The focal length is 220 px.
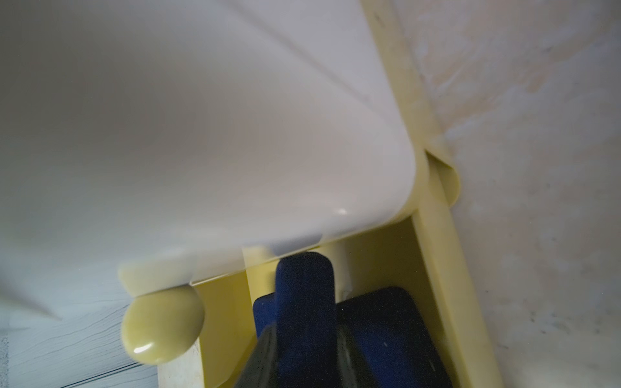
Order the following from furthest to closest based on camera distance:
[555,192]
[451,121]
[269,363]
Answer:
[451,121] > [555,192] > [269,363]

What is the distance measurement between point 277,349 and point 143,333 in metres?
0.052

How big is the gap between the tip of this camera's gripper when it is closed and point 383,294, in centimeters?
5.4

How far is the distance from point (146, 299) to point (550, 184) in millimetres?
171

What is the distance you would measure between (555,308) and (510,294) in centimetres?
1.4

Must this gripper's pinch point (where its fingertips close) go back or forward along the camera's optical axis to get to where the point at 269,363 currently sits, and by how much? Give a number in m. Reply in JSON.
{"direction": "back", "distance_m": 0.027}

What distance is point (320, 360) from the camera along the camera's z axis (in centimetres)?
7.1

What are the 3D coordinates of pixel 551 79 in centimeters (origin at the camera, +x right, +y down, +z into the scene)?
(10.0, -4.9, 8.9)

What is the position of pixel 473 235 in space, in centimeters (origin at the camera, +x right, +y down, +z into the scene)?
(8.2, 1.3, 10.7)

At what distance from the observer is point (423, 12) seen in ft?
0.395

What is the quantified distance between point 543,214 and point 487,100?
0.174 ft

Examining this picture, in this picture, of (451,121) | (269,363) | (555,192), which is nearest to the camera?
(269,363)

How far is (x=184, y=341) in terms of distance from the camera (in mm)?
89

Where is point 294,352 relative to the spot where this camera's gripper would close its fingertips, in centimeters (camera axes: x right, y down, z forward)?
(-0.5, -0.5, -2.2)

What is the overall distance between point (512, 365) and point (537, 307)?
2.8 cm

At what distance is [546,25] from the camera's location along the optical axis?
0.294 ft

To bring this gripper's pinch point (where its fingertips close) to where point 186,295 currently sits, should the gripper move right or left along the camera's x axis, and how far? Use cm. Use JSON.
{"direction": "left", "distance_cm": 5.2}

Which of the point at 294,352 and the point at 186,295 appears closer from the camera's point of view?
the point at 294,352

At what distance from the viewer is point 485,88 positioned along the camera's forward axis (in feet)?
0.338

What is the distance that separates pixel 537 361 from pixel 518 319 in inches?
0.64

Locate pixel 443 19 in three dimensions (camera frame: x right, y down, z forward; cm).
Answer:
(7.2, -9.2, 11.4)

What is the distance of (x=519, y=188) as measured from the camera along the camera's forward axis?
0.096 m

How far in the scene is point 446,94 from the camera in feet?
0.373

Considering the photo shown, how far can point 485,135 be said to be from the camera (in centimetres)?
10.3

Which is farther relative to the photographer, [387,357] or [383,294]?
[383,294]

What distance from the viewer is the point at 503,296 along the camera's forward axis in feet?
0.328
